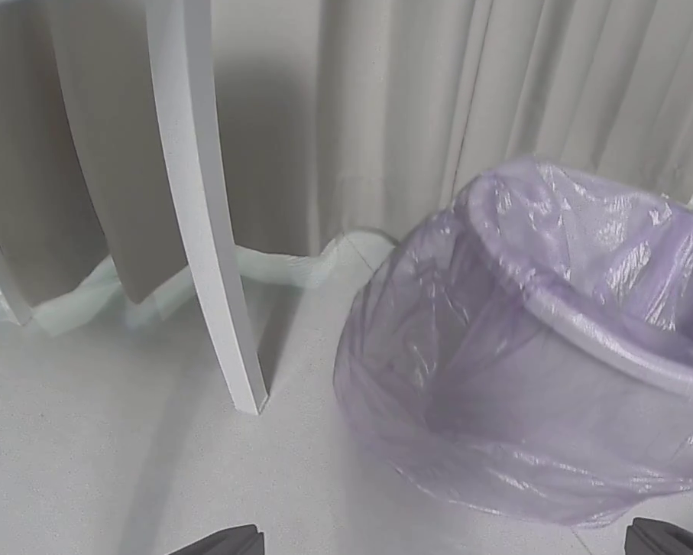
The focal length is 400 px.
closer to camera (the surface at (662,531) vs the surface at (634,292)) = the surface at (662,531)
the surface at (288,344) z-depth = 18 in
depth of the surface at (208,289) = 12 in
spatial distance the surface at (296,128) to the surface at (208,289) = 9 in
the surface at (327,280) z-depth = 22 in
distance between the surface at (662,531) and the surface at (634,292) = 11 in
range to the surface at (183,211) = 10 in
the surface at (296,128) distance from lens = 18 in
